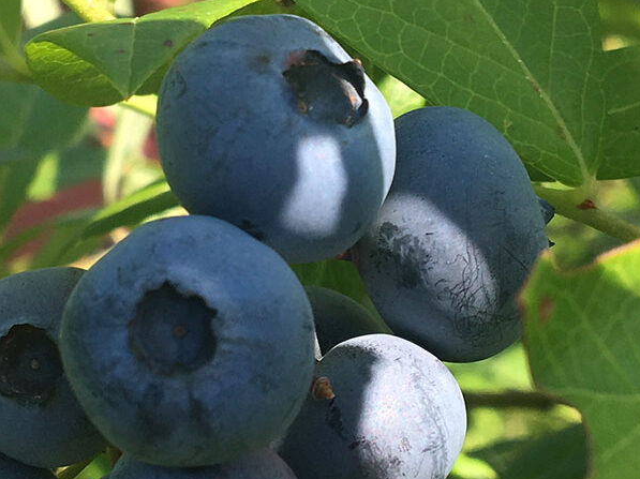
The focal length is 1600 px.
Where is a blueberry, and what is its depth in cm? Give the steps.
Location: (189, 342)
Edge pixels: (65, 314), (309, 372)
Size in the image = sqrt((309 - 65)**2 + (372 - 314)**2) = 251 px
Real size ~ 1.5 cm
Depth = focal length * real size / size in the image = 1600 * 1.5 / 251 = 9.6 cm
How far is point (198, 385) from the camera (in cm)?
9.3
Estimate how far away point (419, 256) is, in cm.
10.7
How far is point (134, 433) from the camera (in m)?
0.094
